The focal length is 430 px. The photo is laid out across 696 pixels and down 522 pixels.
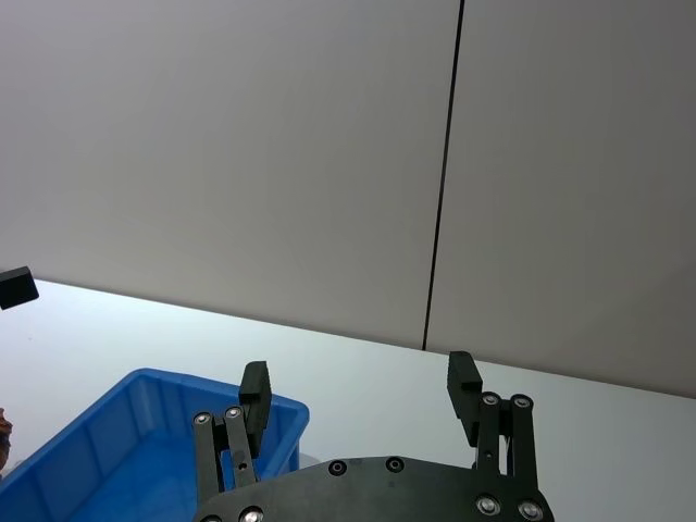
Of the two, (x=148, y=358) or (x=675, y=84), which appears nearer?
(x=675, y=84)

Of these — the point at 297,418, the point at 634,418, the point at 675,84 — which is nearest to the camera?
the point at 297,418

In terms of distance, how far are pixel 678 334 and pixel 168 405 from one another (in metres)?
0.539

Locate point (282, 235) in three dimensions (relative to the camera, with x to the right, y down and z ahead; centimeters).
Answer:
(-8.5, -3.5, 57.3)

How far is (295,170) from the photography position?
0.534m

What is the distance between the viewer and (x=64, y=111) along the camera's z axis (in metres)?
0.596

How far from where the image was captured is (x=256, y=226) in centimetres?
58.0

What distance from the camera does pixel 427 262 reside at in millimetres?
526

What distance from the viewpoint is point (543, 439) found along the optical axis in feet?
1.399

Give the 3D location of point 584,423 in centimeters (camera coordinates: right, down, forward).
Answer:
(25.1, 17.1, 44.7)

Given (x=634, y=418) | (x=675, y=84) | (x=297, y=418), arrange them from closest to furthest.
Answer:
1. (x=297, y=418)
2. (x=675, y=84)
3. (x=634, y=418)

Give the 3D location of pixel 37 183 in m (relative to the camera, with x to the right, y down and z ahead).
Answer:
(-0.477, -0.121, 0.656)

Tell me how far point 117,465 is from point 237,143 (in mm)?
378

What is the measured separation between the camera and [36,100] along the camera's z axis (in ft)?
1.974

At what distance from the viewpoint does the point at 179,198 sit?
1.961 feet

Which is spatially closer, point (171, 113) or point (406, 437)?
point (406, 437)

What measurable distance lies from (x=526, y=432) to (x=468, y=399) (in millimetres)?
22

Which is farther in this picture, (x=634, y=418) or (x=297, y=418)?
(x=634, y=418)

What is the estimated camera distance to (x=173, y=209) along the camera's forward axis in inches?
23.91

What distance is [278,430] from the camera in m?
0.373

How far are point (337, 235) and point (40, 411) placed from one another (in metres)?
0.382

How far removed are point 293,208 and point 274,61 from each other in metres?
0.174

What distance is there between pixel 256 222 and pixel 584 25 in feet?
1.384
